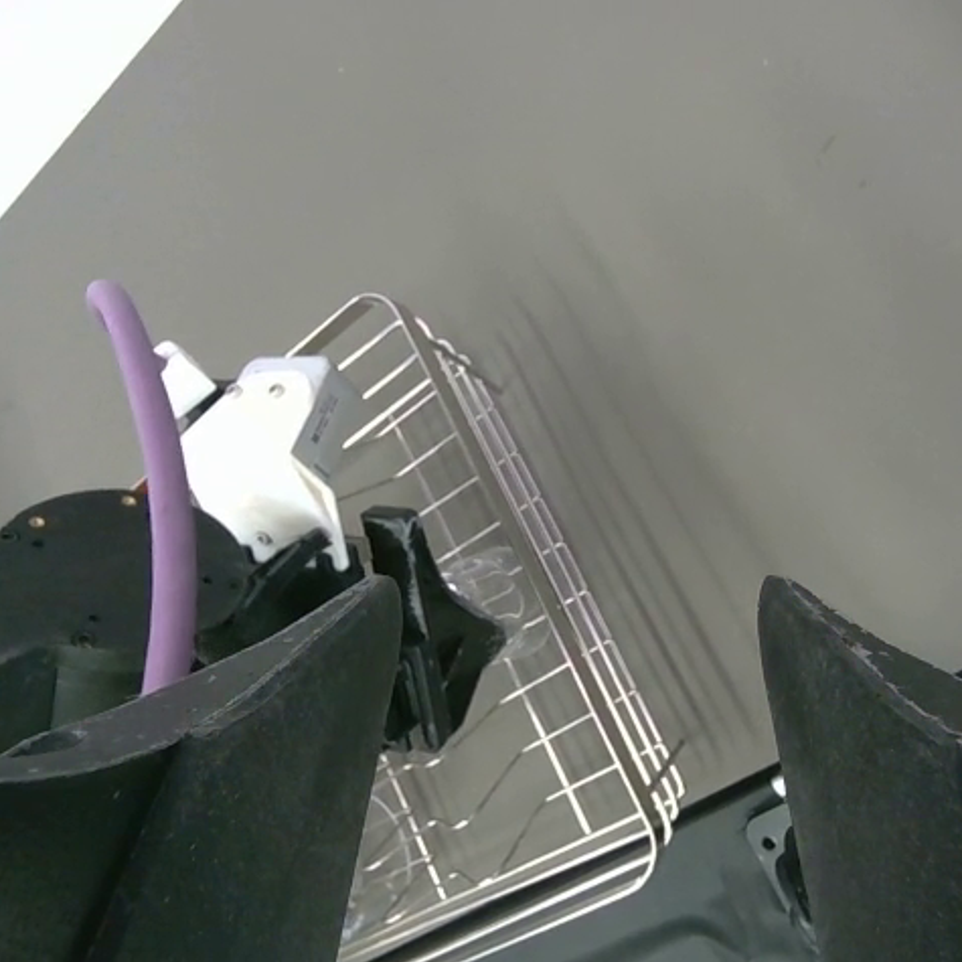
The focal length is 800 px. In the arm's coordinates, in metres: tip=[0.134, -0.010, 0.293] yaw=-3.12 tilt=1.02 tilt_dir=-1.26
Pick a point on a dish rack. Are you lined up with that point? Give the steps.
Dish rack: pixel (519, 831)
Spot straight below the gripper: (816, 564)
Error right in the picture ≈ -0.177 m
Error up in the picture ≈ -0.161 m
Picture right, in the arm's axes = (cos(yaw), sin(yaw)) = (cos(-3.12), sin(-3.12)) = (-1.000, -0.022)
Picture up, in the arm's axes = (-sin(yaw), cos(yaw)) = (0.022, -1.000)
Move = error right · picture right + error up · picture up = -0.177 · (-1.000, -0.022) + (-0.161) · (0.022, -1.000) = (0.173, 0.165) m
Target = tip + move = (0.134, -0.010) + (0.173, 0.165) = (0.307, 0.155) m
Length of the move = √(0.173² + 0.165²) = 0.239 m
Lined up (within 0.02 m)? 0.239 ≥ 0.02, so no
